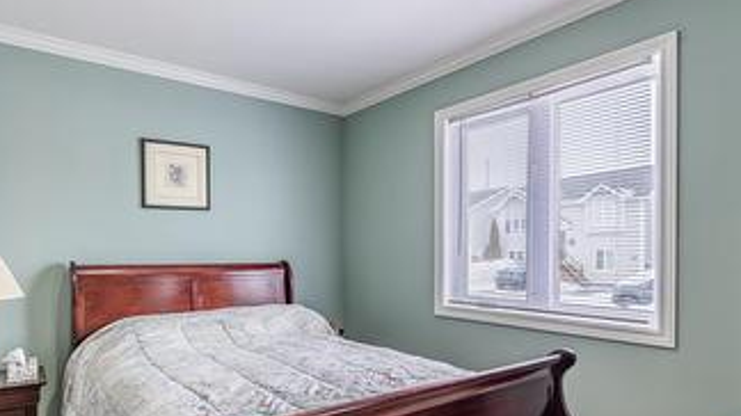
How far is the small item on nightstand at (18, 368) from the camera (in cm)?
260.4
